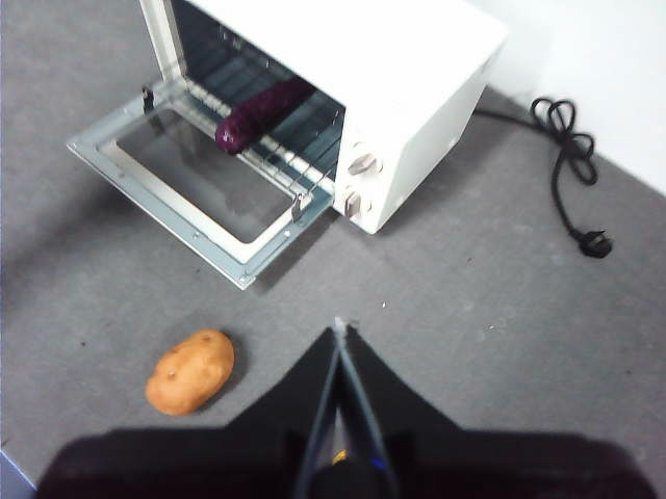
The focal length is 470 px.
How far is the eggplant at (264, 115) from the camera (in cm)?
52.2
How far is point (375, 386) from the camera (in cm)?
9.4
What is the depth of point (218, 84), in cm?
62.6
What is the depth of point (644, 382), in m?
0.56
